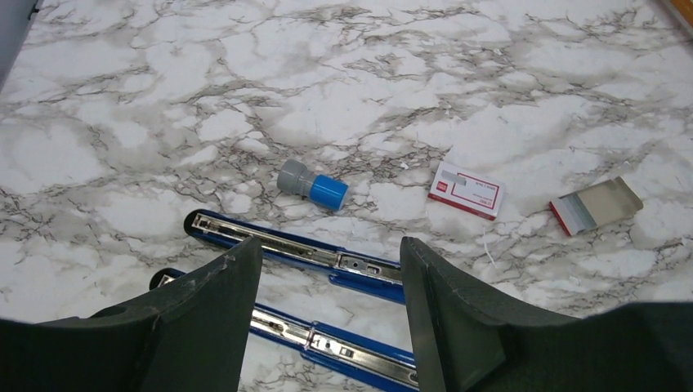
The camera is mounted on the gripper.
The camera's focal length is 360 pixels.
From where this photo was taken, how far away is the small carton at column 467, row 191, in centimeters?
34.8 cm.

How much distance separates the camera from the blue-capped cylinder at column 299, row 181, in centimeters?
I'd say 33.2 cm.

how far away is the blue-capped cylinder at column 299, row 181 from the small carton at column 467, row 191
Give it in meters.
About 0.164 m.

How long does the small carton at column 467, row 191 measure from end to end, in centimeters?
Looks like 6.8 cm.

